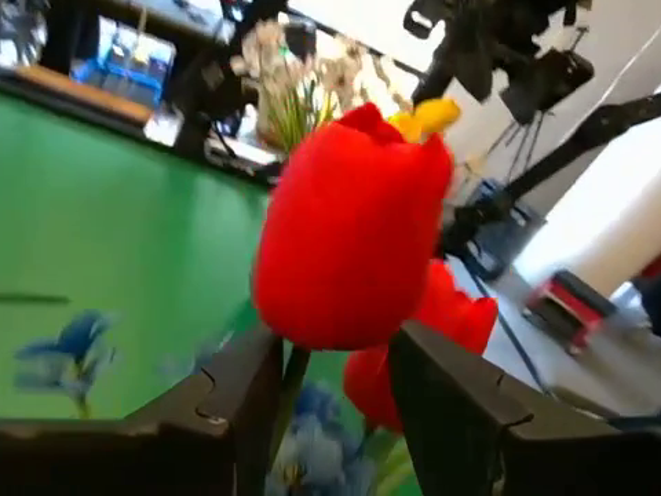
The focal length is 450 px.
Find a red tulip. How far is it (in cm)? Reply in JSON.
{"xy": [354, 211], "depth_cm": 7.6}
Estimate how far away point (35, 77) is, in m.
0.804
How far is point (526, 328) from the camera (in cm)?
265.1
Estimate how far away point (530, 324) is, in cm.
270.7
